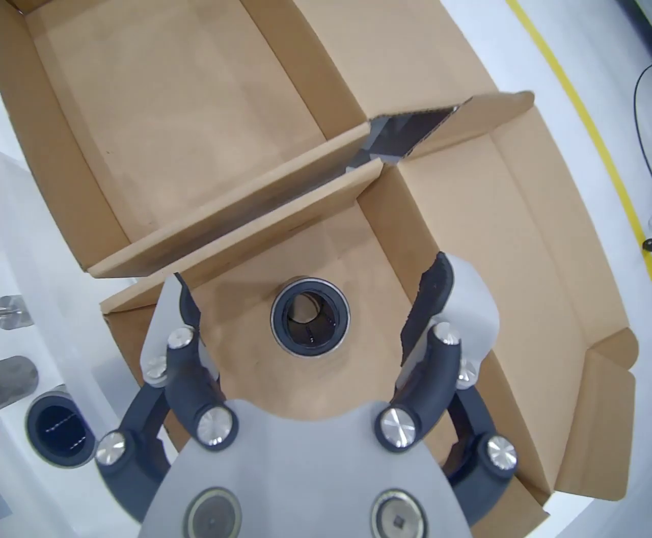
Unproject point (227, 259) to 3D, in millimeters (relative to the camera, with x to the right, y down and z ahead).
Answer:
(-70, 1, 187)

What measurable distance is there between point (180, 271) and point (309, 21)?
198 millimetres

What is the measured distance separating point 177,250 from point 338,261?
0.13m

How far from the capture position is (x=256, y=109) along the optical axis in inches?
8.92

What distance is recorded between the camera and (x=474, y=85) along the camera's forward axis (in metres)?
0.28

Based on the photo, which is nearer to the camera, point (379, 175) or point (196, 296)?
point (379, 175)

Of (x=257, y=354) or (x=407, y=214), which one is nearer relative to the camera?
(x=407, y=214)

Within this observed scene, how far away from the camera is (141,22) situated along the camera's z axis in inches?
8.65

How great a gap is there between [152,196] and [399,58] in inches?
10.06

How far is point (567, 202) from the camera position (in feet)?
0.90

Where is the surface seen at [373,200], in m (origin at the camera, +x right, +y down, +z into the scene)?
(0.048, -0.051, 0.214)

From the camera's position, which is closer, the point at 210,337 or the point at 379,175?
the point at 379,175

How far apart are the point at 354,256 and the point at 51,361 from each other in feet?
0.94

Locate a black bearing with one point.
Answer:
(310, 321)

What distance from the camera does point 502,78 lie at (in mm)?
973

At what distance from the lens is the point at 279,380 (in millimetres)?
219

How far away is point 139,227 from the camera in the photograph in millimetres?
211

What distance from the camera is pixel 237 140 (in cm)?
22.3
